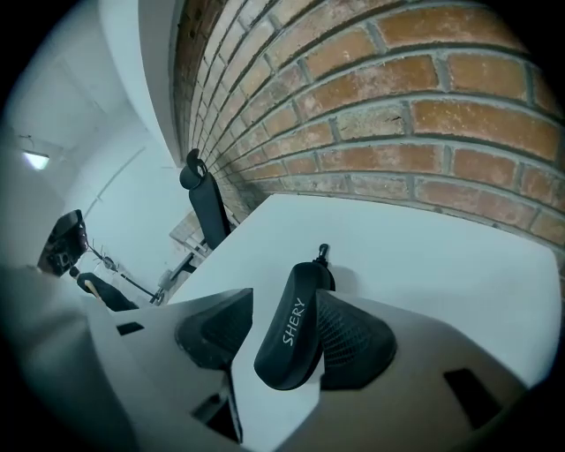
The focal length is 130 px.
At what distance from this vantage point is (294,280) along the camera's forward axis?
161mm

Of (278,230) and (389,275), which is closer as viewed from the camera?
(389,275)

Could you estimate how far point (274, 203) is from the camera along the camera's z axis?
0.472m

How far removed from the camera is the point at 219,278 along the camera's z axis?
329mm

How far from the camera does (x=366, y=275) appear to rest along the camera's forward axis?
0.569 feet

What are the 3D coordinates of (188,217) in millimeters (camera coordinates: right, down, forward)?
(-1230, -128, 1510)

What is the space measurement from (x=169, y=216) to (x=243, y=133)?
2414mm

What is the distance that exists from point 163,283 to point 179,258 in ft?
2.047

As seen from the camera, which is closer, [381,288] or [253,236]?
[381,288]

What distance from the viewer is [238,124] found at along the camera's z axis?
0.352 metres

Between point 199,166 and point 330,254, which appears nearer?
point 330,254

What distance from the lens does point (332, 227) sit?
0.270m

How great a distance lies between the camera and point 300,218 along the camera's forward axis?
343 mm

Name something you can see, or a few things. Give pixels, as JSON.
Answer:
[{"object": "glasses case", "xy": [296, 329]}]

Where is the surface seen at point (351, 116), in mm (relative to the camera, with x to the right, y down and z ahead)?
(108, -176, 162)

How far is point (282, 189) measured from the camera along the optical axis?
0.474 metres

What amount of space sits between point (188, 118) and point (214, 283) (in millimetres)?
868

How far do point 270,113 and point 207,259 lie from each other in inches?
18.92
